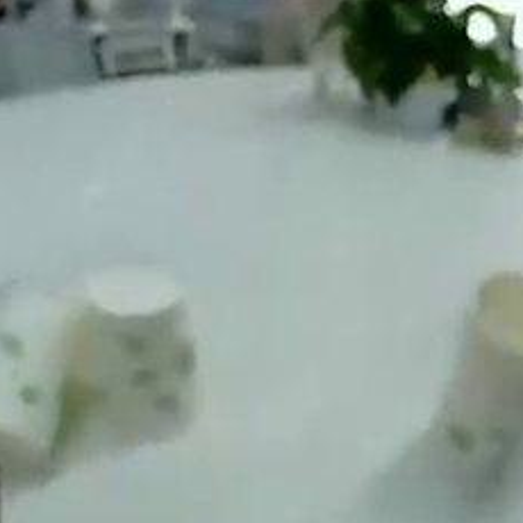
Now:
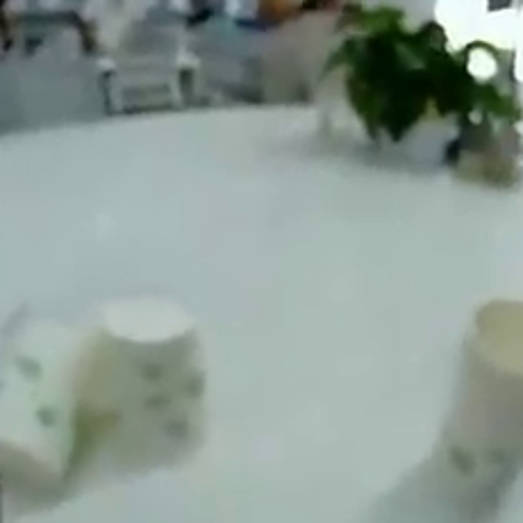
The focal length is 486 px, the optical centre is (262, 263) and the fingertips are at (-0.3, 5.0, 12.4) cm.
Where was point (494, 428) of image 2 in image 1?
[495, 407]
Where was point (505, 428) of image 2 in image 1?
[506, 407]
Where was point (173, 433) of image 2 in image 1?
[163, 408]
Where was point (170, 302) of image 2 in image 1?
[159, 272]
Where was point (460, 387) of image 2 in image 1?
[460, 363]
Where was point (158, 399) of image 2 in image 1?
[145, 373]
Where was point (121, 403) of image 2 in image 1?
[108, 378]
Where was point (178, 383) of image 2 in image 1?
[166, 357]
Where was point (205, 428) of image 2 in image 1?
[197, 403]
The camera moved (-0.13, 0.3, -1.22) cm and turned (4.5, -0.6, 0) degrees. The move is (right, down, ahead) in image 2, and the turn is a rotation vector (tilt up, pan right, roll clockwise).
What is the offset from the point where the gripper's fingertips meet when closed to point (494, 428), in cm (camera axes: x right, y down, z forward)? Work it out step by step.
Same point in image 1: (495, 407)
Lens distortion: too large to triangulate
Estimated depth ≈ 21.2 cm
Right of the camera ≈ 11.6 cm
Down from the camera ≈ 8.2 cm
From the fingertips = (right, down, depth) - fingertips = (11.6, 8.2, 21.2) - (-0.3, 5.0, 12.4) = (11.9, 3.2, 8.8) cm
Is that point where the fingertips would close? no
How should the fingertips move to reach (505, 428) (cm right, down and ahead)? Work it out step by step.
Same point in image 1: (506, 407)
Lens distortion: too large to triangulate
Estimated depth ≈ 20.7 cm
Right of the camera ≈ 12.0 cm
Down from the camera ≈ 8.1 cm
From the fingertips = (right, down, depth) - fingertips = (12.0, 8.1, 20.7) - (-0.3, 5.0, 12.4) = (12.3, 3.1, 8.3) cm
Is that point where the fingertips would close? no
